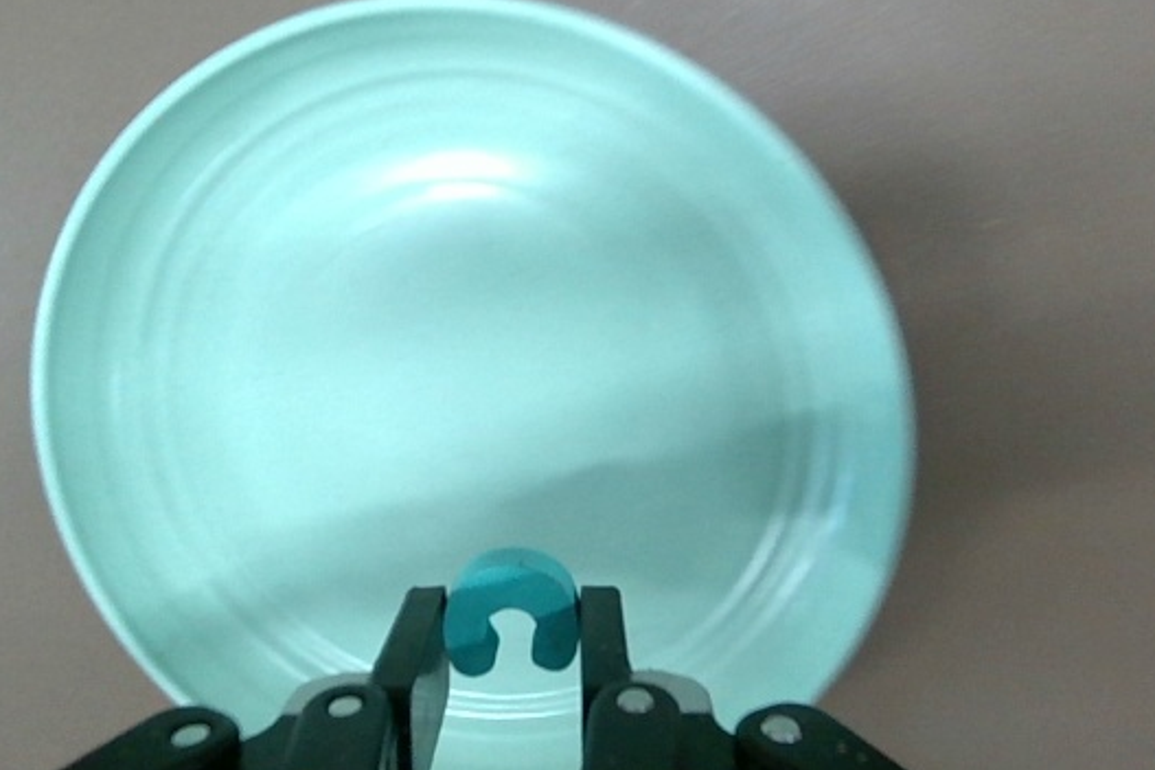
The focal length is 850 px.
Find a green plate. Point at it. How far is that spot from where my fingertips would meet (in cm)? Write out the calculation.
Where the fingertips would meet: pixel (510, 635), depth ≈ 16.4 cm
Green plate: pixel (402, 306), depth ≈ 20.0 cm
Ahead = object depth - fingertip depth = 20.0 - 16.4 = 3.6 cm
Right of the fingertips ≈ -2.8 cm
Down from the fingertips ≈ -6.4 cm
Distance = sqrt(ahead^2 + right^2 + down^2) = sqrt(3.6^2 + (-2.8)^2 + (-6.4)^2) = 7.9 cm
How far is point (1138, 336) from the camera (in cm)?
18.9
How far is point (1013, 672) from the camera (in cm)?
21.0
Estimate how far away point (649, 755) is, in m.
0.103
